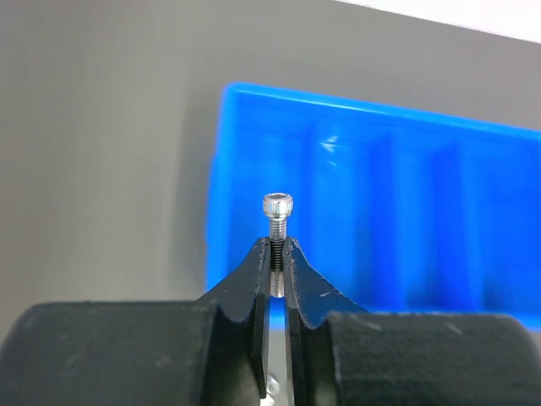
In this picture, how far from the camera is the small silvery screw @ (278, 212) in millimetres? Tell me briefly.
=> Approximately 125 millimeters.
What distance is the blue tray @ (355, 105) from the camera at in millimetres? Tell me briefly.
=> 301 millimeters or so.
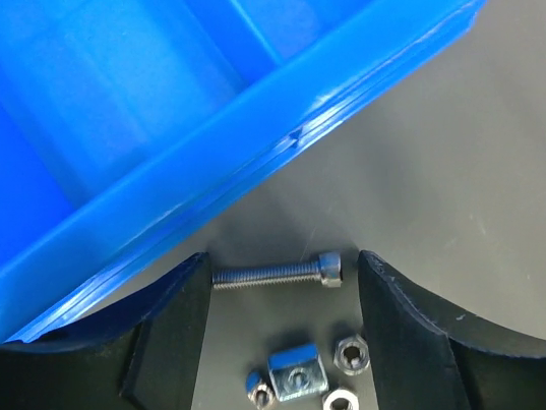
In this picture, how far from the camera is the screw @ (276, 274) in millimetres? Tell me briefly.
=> Approximately 151 millimeters.
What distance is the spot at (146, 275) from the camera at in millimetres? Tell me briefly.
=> 153 millimeters or so.
